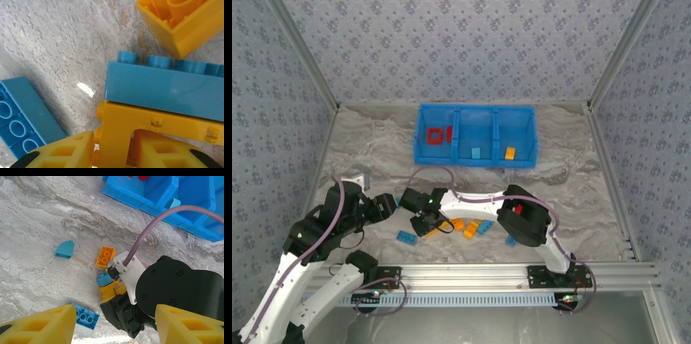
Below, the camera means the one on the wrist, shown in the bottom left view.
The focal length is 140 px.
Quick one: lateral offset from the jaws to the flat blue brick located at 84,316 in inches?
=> About 2.4 inches to the left, I think.
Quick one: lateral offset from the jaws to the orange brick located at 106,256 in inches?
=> About 0.8 inches to the left, I think.
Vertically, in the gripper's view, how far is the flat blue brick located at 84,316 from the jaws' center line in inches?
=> A correction of 5.8 inches down.
